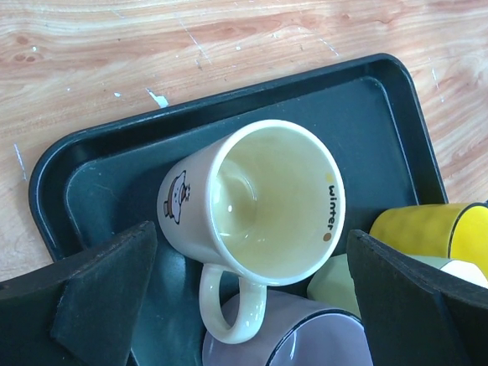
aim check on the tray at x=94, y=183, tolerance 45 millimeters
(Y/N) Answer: N
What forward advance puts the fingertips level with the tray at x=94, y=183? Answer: Approx. 2.0 inches
